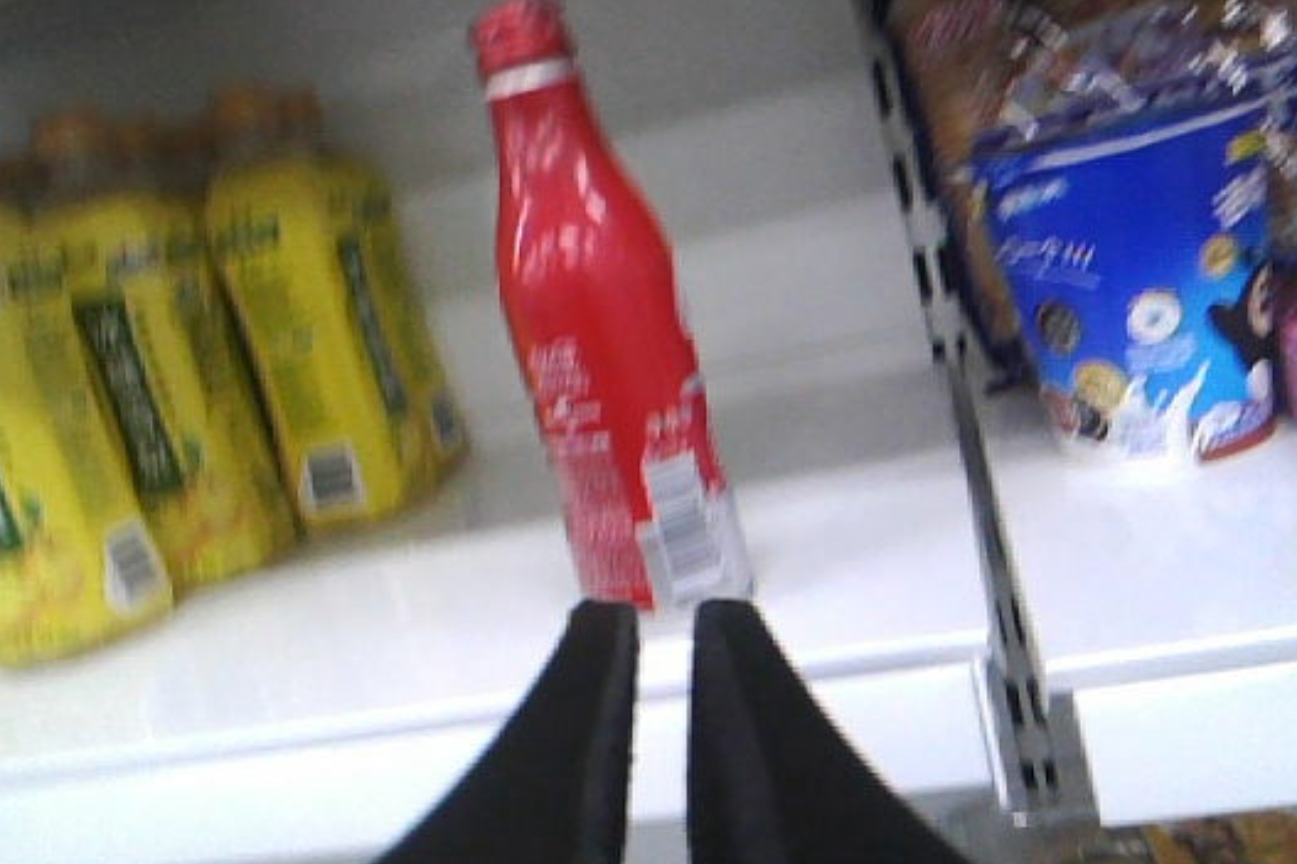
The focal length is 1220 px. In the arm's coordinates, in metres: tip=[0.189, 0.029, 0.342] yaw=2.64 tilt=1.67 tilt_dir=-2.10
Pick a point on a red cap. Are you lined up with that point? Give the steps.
Red cap: pixel (522, 30)
Going straight down, the gripper lands at: (666, 691)
Error right in the image ≈ -0.016 m
Error up in the image ≈ 0.235 m
Image right, in the arm's axes = (cos(yaw), sin(yaw)) = (cos(2.64), sin(2.64)) = (-0.877, 0.481)
Image up, in the arm's axes = (-sin(yaw), cos(yaw)) = (-0.481, -0.877)
Move = error right · image right + error up · image up = -0.016 · (-0.877, 0.481) + 0.235 · (-0.481, -0.877) = (-0.099, -0.214) m
Goal = tip + move = (0.189, 0.029) + (-0.099, -0.214) = (0.090, -0.185) m
Distance to move = √((-0.099)² + (-0.214)²) = 0.236 m
Lined up (within 0.02 m)? 0.236 ≥ 0.02, so no
